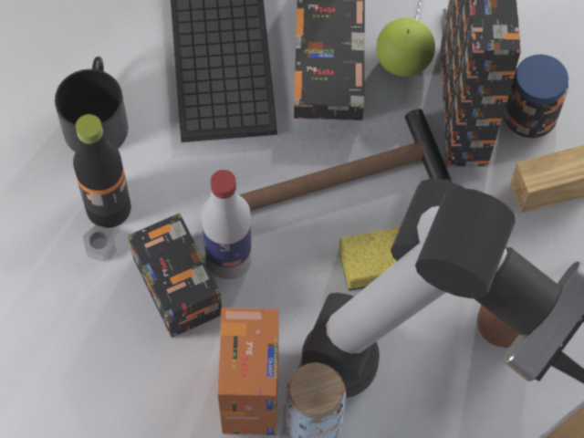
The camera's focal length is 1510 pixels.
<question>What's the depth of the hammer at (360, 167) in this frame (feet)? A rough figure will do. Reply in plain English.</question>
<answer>Around 7 feet.</answer>
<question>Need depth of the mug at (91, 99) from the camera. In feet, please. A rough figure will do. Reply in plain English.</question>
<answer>Approximately 7 feet.</answer>
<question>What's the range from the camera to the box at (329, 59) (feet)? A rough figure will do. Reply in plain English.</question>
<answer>Around 7 feet.</answer>
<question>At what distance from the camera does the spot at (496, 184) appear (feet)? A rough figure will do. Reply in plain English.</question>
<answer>Estimated at 7 feet.</answer>
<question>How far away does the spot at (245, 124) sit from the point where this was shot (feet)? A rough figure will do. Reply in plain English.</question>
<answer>Somewhere near 7 feet.</answer>
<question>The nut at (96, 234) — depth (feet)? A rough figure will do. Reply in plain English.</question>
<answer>I'd say 6 feet.</answer>
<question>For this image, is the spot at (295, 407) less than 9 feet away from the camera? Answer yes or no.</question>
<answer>Yes</answer>
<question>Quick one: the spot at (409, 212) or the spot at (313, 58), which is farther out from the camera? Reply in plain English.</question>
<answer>I'd go with the spot at (313, 58).</answer>
